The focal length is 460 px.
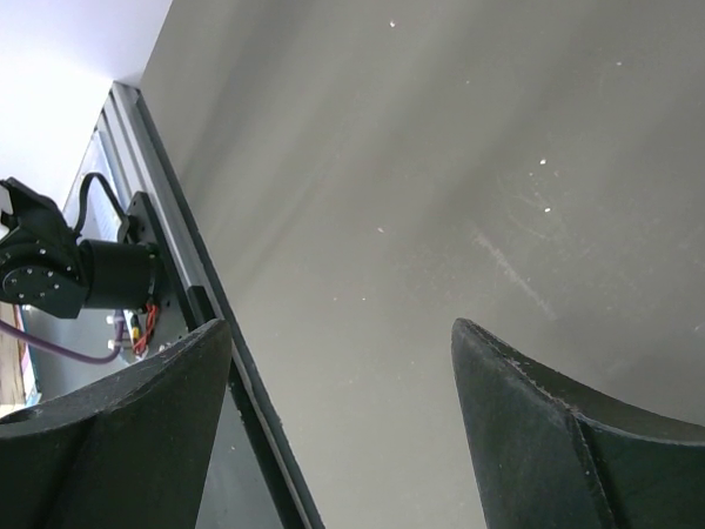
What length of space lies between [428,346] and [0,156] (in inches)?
25.49

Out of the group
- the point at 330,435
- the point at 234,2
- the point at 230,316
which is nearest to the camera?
the point at 330,435

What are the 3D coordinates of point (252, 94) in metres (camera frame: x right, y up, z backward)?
(-0.080, 0.135, -0.365)

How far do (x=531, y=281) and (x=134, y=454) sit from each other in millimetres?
166

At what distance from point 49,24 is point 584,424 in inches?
26.26

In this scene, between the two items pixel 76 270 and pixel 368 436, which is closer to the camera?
pixel 368 436

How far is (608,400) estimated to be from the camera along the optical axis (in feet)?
0.281

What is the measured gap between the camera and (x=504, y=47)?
215 mm

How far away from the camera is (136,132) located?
20.75 inches

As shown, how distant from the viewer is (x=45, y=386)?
0.611 metres

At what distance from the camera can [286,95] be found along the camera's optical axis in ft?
1.090

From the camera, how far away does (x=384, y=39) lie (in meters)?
0.269

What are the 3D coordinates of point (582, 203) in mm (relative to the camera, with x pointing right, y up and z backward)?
(93, 24, -185)

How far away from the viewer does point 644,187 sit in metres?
0.170

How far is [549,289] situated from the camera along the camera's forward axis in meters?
0.192

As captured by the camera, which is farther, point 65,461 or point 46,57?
point 46,57

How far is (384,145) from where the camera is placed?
0.263 meters

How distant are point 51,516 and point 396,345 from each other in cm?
19.5

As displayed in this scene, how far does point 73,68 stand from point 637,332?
66.4 centimetres

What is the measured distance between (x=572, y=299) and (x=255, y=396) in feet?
0.763

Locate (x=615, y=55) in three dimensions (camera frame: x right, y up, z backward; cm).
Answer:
(10.4, 8.3, -18.1)

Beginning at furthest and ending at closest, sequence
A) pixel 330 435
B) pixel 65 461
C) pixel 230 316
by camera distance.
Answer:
1. pixel 230 316
2. pixel 330 435
3. pixel 65 461

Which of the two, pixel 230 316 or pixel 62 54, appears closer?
pixel 230 316
